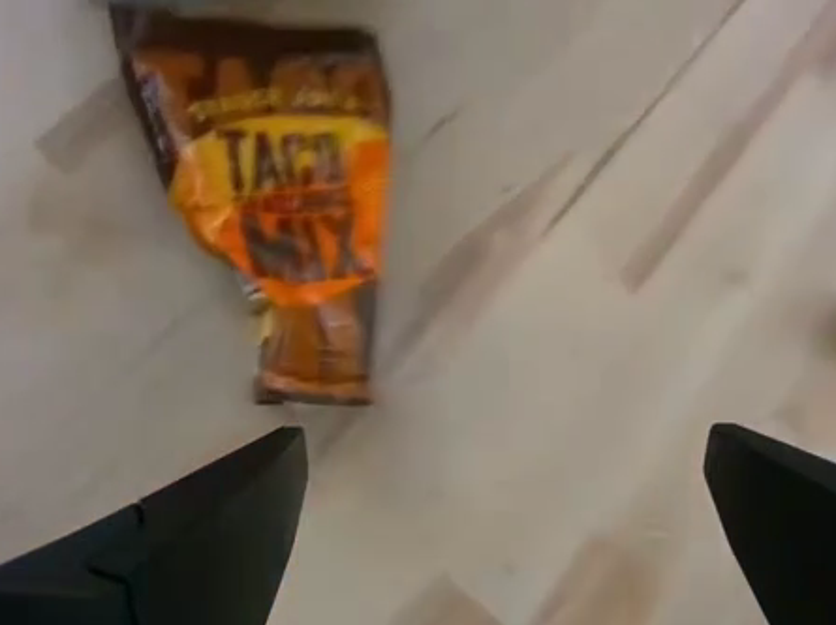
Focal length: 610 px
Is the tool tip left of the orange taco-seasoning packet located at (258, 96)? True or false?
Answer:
False.
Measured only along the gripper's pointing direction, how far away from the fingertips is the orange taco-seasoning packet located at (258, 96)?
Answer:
9.0 cm.
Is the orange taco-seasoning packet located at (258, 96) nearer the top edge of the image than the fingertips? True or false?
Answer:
True.
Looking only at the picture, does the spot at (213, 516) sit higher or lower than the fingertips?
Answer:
Lower.
